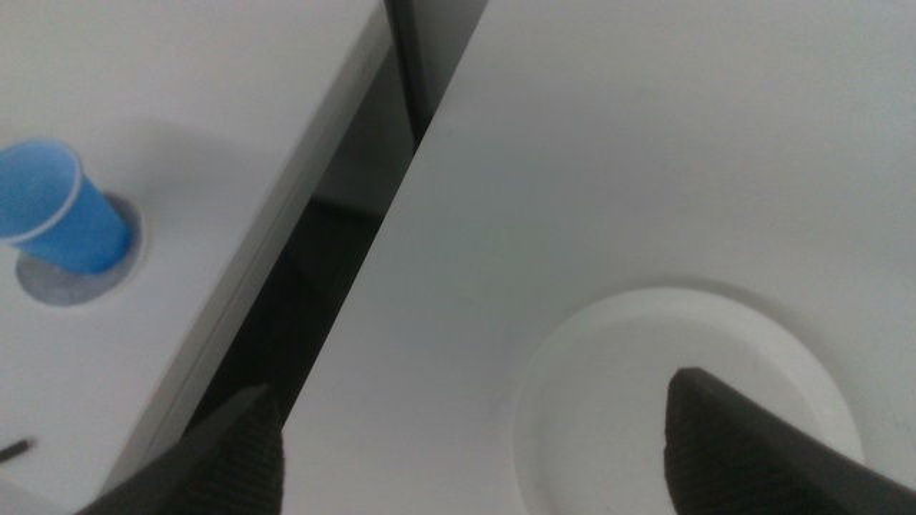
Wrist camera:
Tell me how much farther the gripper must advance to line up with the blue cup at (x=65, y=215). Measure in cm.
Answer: 26.6 cm.
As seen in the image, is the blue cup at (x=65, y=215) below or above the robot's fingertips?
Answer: Above.
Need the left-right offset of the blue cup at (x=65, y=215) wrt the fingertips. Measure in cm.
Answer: Left: 23.4 cm.
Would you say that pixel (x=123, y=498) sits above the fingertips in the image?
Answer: No.
